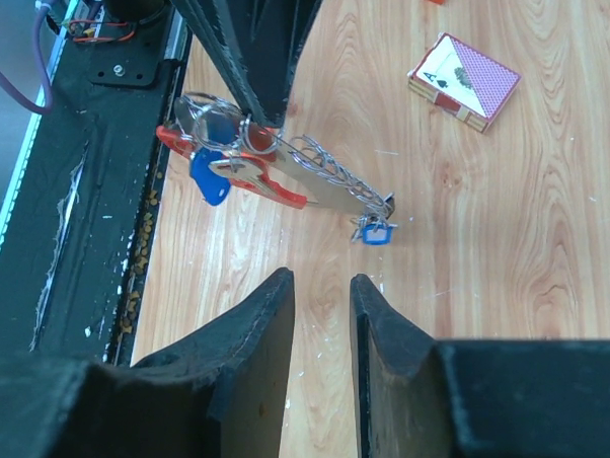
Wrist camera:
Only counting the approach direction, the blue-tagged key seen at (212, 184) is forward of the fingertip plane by 0.076 m.
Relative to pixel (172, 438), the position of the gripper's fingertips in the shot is higher.
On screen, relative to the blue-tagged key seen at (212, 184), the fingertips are lower.
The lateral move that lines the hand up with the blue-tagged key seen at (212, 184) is 0.058 m left.
